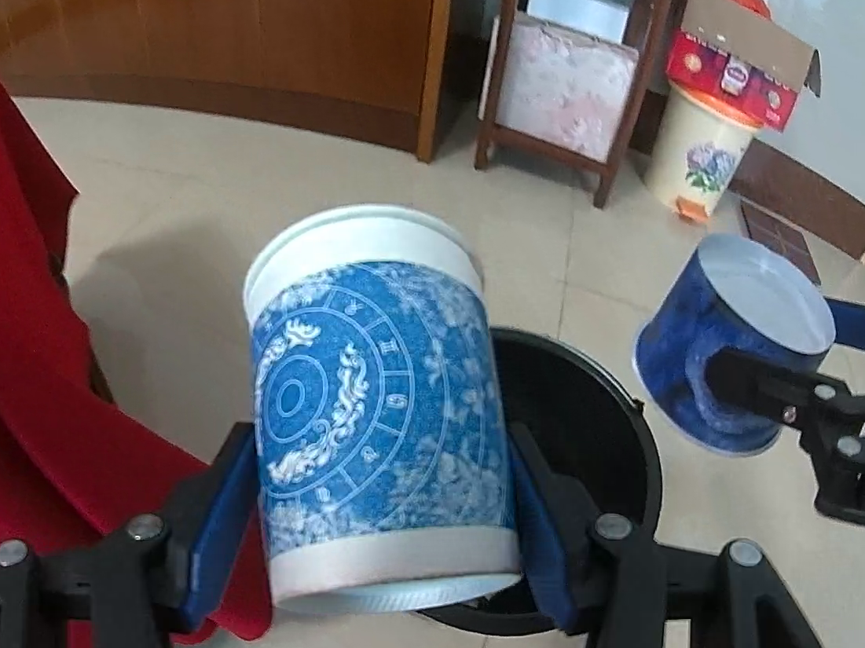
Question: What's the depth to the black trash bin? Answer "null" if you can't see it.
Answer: Approx. 15.0 inches

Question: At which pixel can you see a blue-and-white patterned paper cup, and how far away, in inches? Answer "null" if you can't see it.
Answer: (x=374, y=404), 3.3 inches

